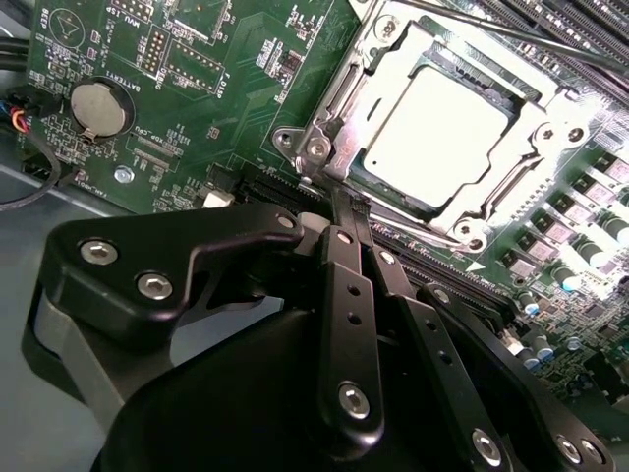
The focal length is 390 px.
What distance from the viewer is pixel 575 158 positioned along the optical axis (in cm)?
14.9

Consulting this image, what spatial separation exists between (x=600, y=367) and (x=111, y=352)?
230 millimetres

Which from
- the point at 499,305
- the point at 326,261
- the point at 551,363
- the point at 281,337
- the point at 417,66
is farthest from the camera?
the point at 551,363

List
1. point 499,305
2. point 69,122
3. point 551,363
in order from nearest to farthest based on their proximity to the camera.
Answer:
1. point 69,122
2. point 499,305
3. point 551,363

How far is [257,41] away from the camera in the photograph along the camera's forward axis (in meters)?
0.13

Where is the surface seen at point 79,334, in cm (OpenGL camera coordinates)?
(-4.1, -1.8, -6.8)

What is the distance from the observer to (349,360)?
0.235 ft

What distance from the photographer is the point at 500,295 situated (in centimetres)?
18.3

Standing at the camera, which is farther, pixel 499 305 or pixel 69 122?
pixel 499 305

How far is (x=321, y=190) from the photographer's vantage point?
0.522 ft

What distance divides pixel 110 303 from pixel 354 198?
0.10 metres

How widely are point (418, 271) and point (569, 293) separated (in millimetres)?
74

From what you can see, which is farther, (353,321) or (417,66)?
(417,66)

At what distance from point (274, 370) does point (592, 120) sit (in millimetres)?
146

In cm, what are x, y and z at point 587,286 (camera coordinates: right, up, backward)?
(12.8, -2.5, -18.0)

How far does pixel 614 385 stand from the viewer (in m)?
0.19

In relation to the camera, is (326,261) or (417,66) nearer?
(326,261)

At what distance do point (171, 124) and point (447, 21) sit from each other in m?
0.11

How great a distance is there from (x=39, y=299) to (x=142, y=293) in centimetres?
2.3

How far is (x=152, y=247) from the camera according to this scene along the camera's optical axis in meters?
0.08

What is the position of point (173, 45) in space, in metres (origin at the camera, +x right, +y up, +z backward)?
(-0.049, 0.067, -0.136)

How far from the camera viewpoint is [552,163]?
0.490 feet

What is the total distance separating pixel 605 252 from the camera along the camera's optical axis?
0.16 metres
